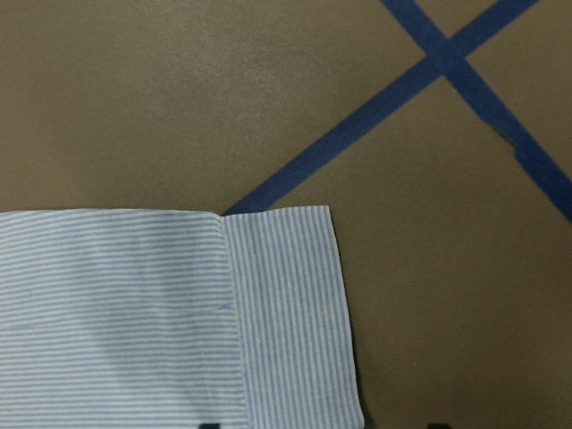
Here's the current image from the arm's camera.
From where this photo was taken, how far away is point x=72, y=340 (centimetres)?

Roughly 18.4 centimetres from the viewpoint.

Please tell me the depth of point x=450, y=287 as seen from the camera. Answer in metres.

Close to 0.159 metres.

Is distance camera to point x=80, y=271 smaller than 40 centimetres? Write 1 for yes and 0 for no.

1

